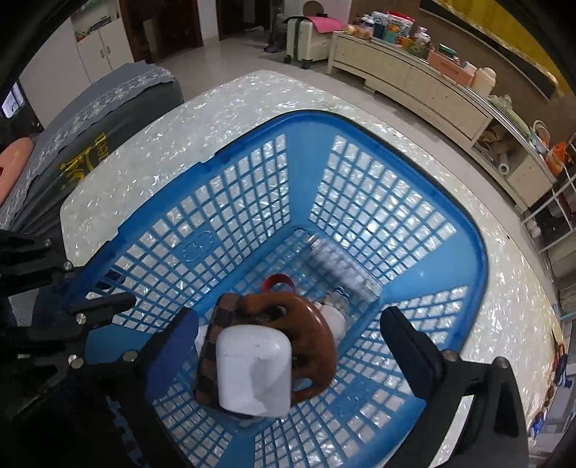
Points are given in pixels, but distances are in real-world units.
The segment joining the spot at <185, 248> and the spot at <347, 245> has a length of 6.9 inches.
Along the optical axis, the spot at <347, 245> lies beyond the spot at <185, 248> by 3.5 inches.
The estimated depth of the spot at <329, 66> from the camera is 50.6 inches.
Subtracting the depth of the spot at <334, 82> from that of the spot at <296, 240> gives -40.3 inches.
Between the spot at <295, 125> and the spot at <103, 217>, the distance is 12.9 inches.
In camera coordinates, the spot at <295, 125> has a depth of 6.1 inches.
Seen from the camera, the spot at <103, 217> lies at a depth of 10.3 inches.
